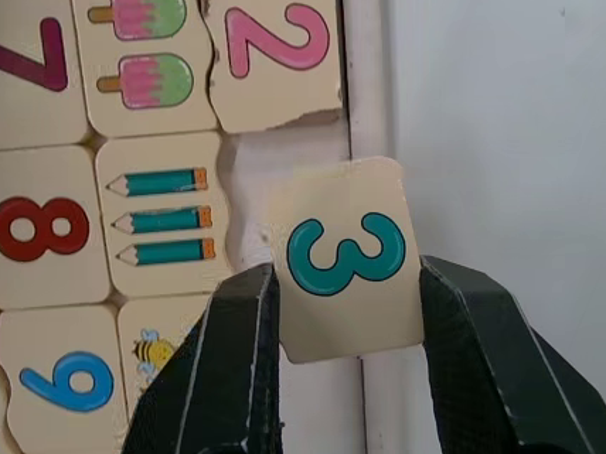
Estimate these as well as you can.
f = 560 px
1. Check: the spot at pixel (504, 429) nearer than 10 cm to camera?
Yep
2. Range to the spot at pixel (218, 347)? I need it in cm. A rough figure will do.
I'd say 7 cm.
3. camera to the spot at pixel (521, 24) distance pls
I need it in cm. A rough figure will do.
I'd estimate 12 cm.
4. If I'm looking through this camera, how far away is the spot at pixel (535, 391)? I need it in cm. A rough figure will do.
I'd estimate 6 cm.
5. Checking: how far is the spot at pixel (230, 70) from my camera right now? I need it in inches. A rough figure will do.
The camera is 5 in from the spot at pixel (230, 70).
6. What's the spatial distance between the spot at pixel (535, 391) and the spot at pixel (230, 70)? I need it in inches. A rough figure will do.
roughly 3 in
